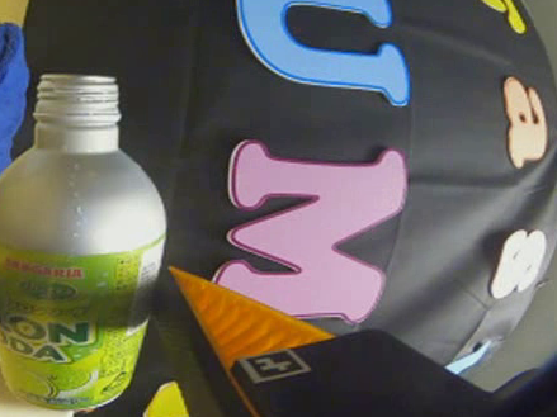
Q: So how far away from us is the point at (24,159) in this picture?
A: about 9.9 cm
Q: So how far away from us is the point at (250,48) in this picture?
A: about 56.8 cm
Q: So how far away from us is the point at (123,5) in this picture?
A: about 50.2 cm
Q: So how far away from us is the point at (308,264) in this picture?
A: about 61.0 cm
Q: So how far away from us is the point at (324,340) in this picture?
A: about 10.4 cm
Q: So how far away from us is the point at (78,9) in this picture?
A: about 47.4 cm
